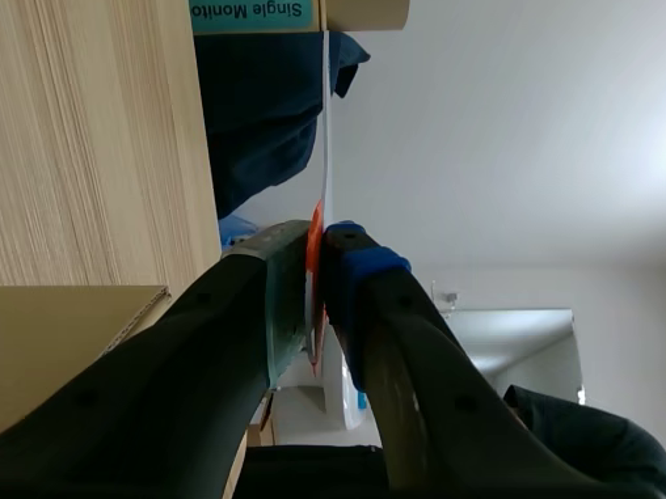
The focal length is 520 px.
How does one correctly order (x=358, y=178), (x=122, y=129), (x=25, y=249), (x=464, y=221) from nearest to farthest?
(x=25, y=249) → (x=122, y=129) → (x=358, y=178) → (x=464, y=221)

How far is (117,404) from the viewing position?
65 mm

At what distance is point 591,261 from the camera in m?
2.258

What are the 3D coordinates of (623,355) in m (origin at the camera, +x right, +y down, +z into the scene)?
(1.321, 0.485, 2.253)

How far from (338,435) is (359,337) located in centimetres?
242.7

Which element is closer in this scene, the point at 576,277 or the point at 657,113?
the point at 657,113

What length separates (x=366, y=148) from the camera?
62.87 inches

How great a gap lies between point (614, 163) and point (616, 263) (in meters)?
0.912

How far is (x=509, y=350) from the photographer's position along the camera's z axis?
2542 mm

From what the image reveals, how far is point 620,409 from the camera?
2.210 meters

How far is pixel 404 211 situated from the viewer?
1.971 metres

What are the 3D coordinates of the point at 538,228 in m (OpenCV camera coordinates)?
(0.825, -0.084, 2.007)

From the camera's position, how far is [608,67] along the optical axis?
1173 mm

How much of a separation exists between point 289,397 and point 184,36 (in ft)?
7.203

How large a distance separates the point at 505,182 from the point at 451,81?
55.3 centimetres

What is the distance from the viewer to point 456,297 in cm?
247.4

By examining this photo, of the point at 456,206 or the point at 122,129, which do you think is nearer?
the point at 122,129

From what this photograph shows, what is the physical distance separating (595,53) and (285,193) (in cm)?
110.4

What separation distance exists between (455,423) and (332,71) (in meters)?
0.539

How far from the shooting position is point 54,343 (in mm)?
153

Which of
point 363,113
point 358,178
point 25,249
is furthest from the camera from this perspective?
point 358,178

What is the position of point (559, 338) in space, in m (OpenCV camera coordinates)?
(1.107, 0.437, 2.451)

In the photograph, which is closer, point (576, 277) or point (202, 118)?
point (202, 118)
